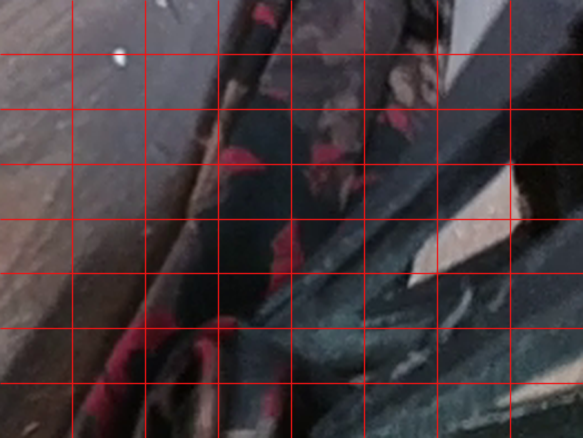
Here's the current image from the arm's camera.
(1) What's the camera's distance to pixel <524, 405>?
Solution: 11.3 cm
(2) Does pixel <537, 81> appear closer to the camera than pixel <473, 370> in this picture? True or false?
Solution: false
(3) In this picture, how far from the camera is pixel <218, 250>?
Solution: 14.1 cm
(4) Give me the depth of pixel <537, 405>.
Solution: 11.3 cm
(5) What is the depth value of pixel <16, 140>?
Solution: 12.7 cm
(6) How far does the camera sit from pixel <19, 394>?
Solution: 11.3 cm
